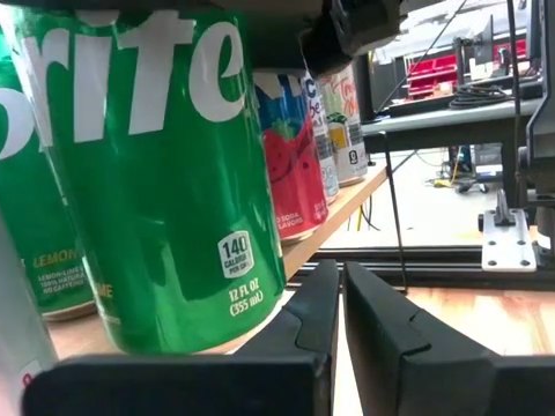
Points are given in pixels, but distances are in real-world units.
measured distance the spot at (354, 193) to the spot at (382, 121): 63.6 cm
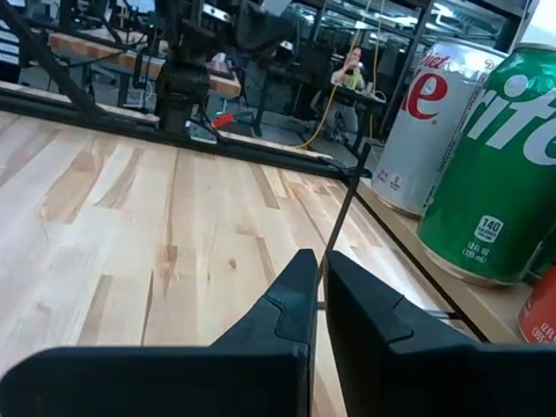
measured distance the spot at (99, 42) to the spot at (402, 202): 177.5 cm
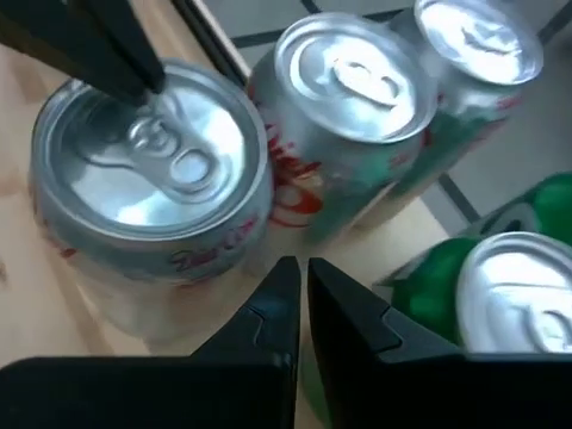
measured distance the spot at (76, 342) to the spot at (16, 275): 7.7 cm
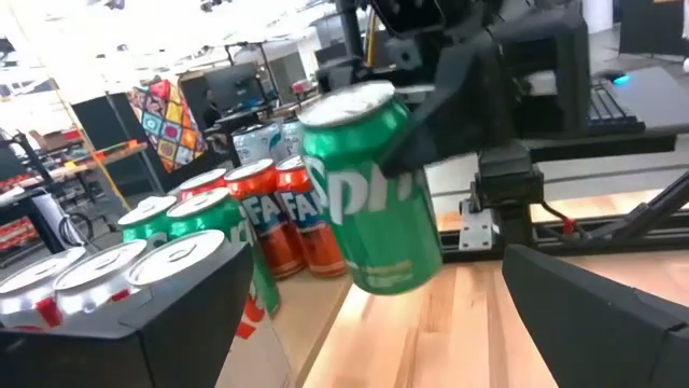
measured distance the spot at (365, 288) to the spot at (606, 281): 15.4 cm
